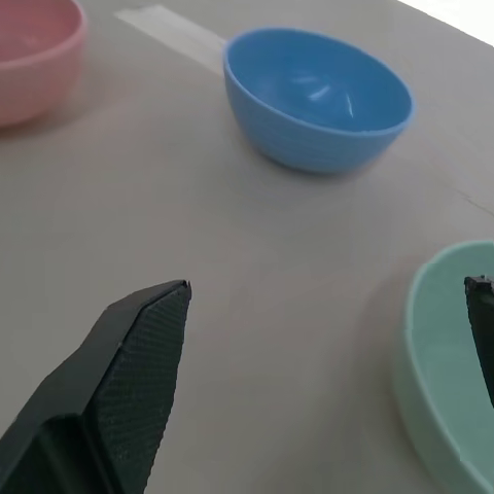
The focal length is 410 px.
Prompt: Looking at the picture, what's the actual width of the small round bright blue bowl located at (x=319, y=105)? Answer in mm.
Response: 112 millimetres

